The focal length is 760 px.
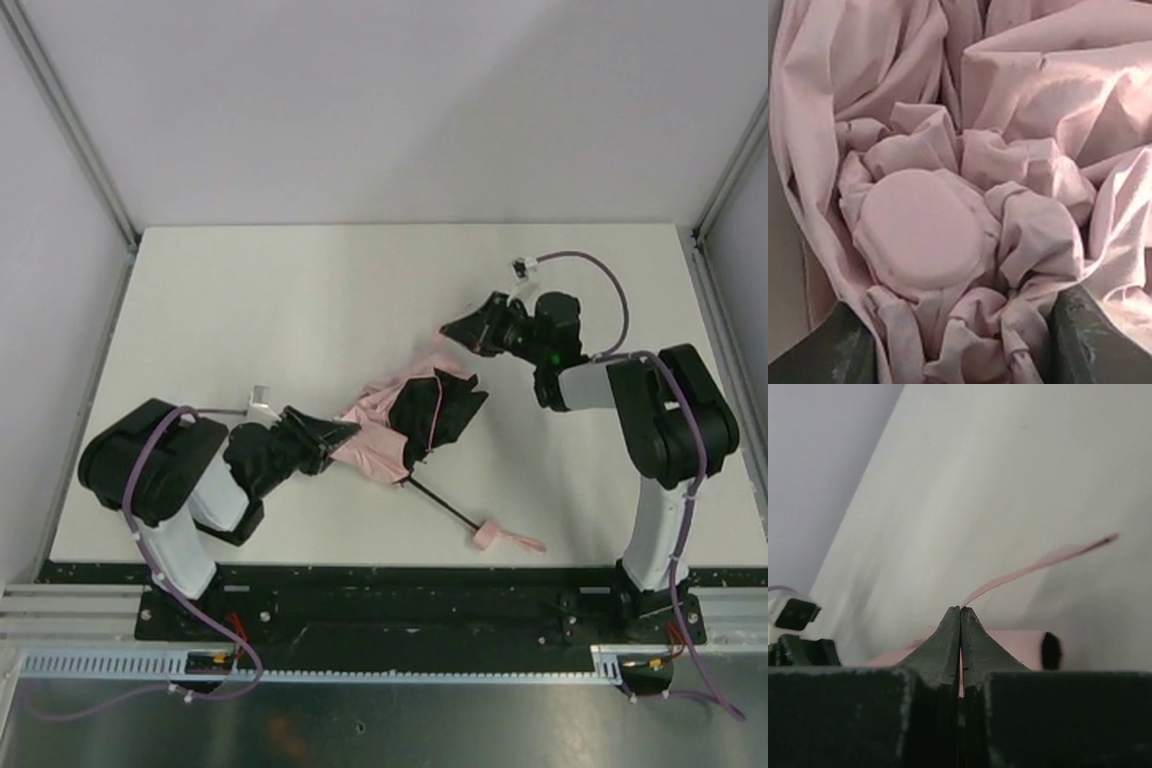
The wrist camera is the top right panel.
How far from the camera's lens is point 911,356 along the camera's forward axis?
0.114 meters

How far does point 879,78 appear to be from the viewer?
15.1 centimetres

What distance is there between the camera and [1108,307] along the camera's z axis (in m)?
0.137

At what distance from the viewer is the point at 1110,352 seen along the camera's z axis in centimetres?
9.8

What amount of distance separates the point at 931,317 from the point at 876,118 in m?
0.049

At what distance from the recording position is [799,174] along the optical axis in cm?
13.0

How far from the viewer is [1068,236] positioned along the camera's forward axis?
0.400 ft

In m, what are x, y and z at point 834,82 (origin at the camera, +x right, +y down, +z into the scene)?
(-0.023, -0.021, 0.141)

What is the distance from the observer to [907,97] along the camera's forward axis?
0.155m

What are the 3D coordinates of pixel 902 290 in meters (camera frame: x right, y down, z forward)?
(-0.009, 0.016, 0.123)

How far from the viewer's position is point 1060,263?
0.122 metres

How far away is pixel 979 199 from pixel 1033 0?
0.231 feet

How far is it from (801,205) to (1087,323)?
0.053m

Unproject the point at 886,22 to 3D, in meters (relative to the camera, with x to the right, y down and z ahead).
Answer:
(-0.014, -0.034, 0.150)

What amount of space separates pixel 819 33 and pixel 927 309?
54 millimetres

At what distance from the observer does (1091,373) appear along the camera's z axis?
0.297 ft
